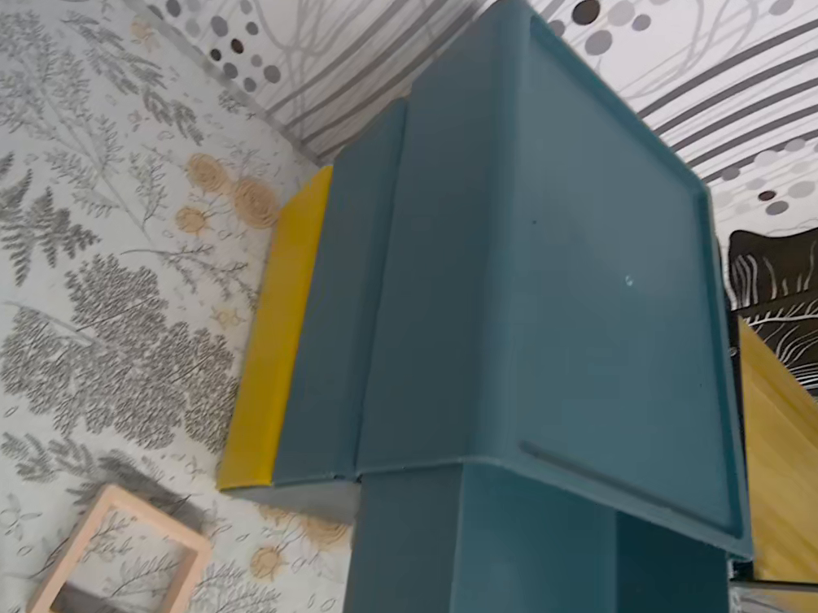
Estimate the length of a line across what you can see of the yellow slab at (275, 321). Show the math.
Actual size ≈ 19.4 cm
Edge pixels: (242, 487), (303, 188)
Size in pixels = √((303 - 242)² + (487 - 188)²) = 305 px
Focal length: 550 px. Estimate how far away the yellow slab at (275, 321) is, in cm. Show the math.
Distance = focal length × actual size / size in pixels = 550 × 19.4 / 305 = 35.0 cm
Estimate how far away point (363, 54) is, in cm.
40.4
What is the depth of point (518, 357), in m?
0.197
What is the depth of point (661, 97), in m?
0.375
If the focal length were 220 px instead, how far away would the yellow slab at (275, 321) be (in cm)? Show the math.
Distance = focal length × actual size / size in pixels = 220 × 19.4 / 305 = 14.0 cm
